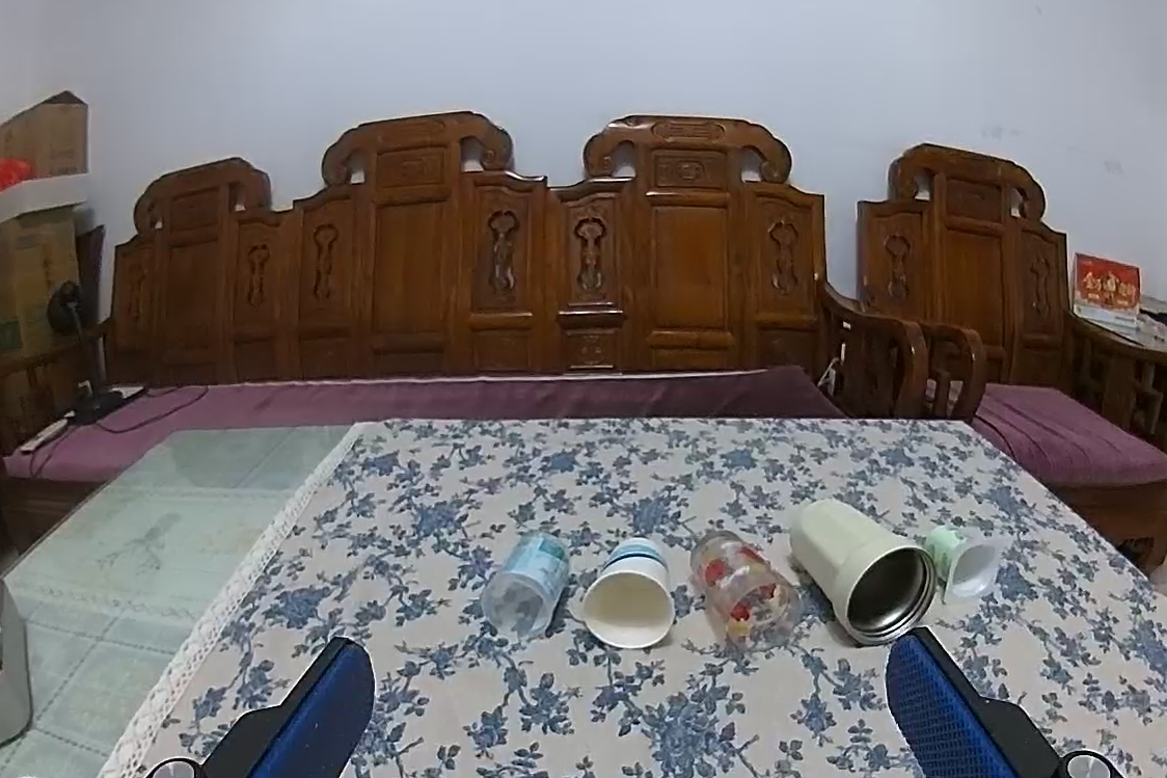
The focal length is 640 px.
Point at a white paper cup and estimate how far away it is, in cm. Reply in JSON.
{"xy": [630, 604], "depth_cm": 48.8}
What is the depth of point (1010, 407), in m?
1.324
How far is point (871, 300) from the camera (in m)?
1.573
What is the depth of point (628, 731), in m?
0.409
